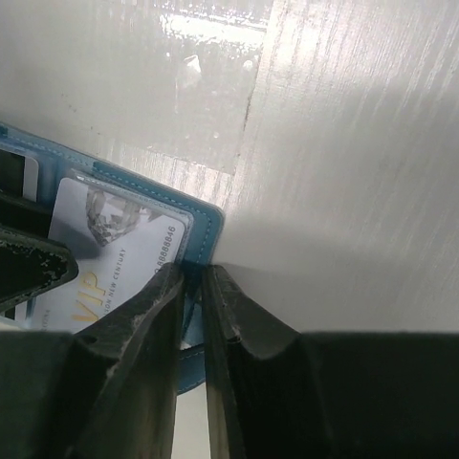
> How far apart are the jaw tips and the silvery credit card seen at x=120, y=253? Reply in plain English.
1.3 inches away.
